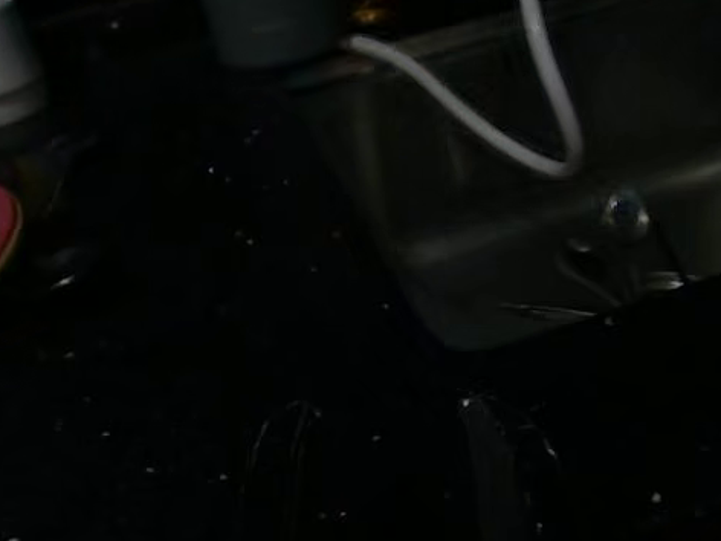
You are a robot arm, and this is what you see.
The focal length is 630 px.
Which has the larger distance to the camera, the spot at (17, 31) or the spot at (455, 162)? the spot at (455, 162)
Estimate the camera's range to the spot at (307, 133). Answer in cm. ~38.3 cm
which one is more distant the spot at (507, 266) or the spot at (11, 26) the spot at (507, 266)
